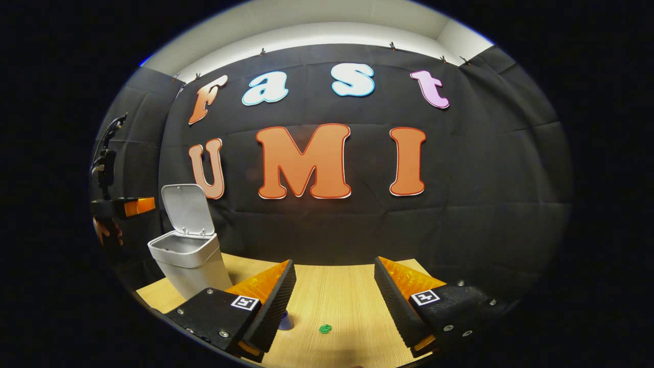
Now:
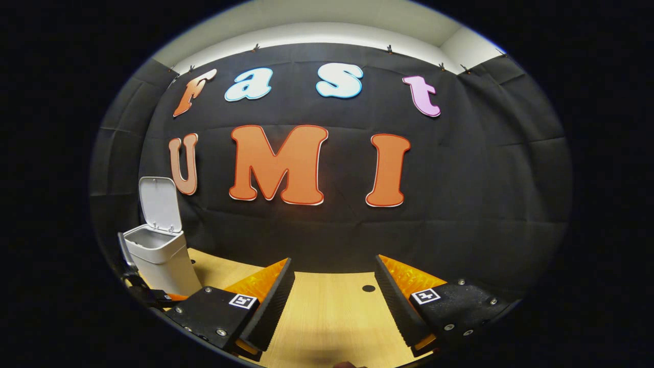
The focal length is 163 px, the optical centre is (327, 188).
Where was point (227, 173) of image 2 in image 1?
[255, 174]
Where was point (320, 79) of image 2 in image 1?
[334, 80]
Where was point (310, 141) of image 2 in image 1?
[334, 138]
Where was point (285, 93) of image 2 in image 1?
[303, 94]
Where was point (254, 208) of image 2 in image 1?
[284, 206]
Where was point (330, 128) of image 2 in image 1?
[351, 124]
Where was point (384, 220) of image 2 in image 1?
[408, 209]
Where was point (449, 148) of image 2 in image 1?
[460, 137]
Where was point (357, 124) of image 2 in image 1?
[375, 120]
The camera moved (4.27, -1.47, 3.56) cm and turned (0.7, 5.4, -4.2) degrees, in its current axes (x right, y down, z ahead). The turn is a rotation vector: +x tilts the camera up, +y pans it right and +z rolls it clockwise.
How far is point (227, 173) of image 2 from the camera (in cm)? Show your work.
Same point in image 1: (255, 174)
Lens distortion: too large to triangulate
Depth: about 53.7 cm
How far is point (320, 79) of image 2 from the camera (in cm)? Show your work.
Same point in image 1: (334, 80)
Lens distortion: too large to triangulate
Depth: about 52.8 cm
